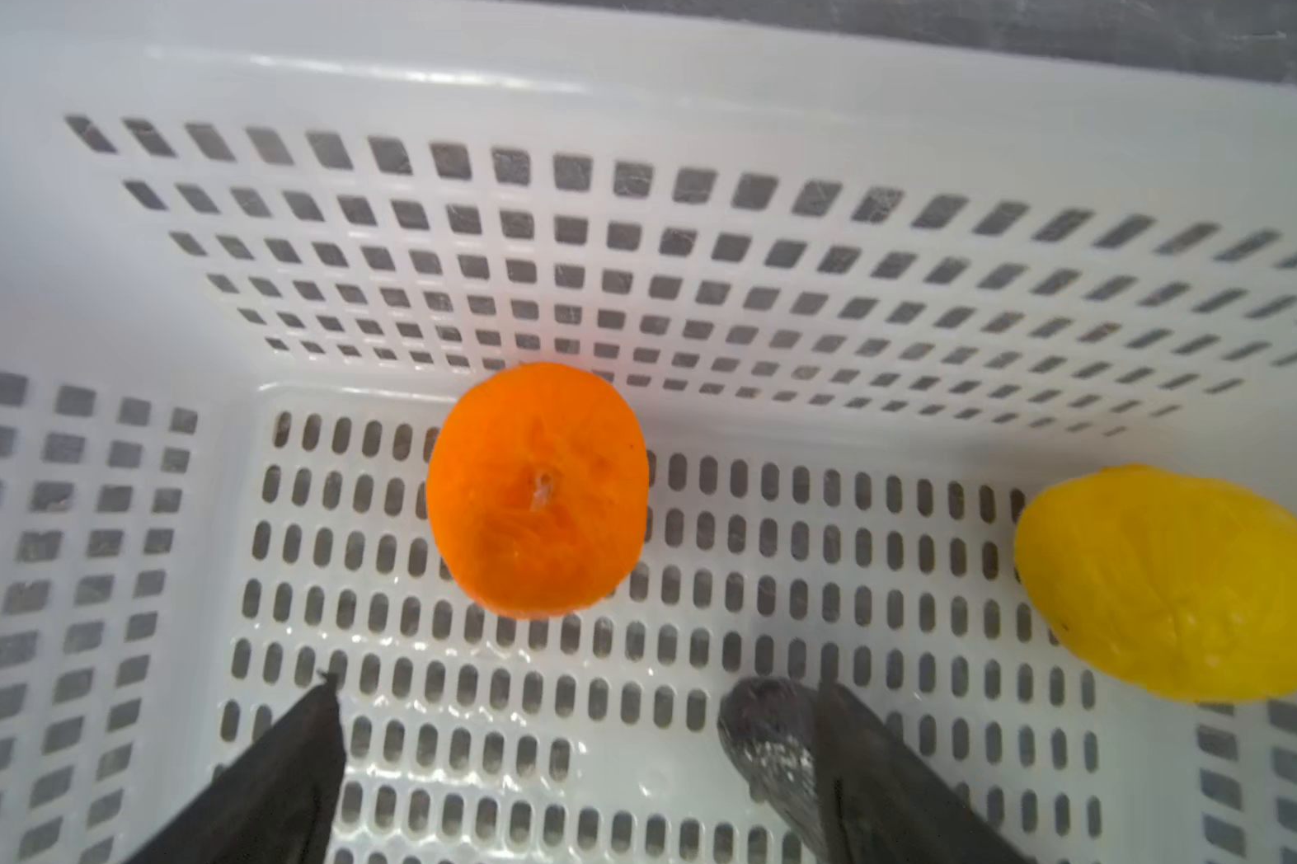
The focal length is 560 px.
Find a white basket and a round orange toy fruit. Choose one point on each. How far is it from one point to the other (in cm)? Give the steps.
White basket: at (173, 227), depth ≈ 11.6 cm
Round orange toy fruit: at (536, 489), depth ≈ 12.7 cm
Offset across the image ≈ 9.2 cm
Depth offset = 12.7 - 11.6 = 1.1 cm
Total distance = sqrt(offset across the image^2 + depth offset^2) = sqrt(9.2^2 + 1.1^2) = 9.3 cm
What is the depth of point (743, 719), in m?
0.137
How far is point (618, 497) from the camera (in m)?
0.132
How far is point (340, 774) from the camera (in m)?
0.095
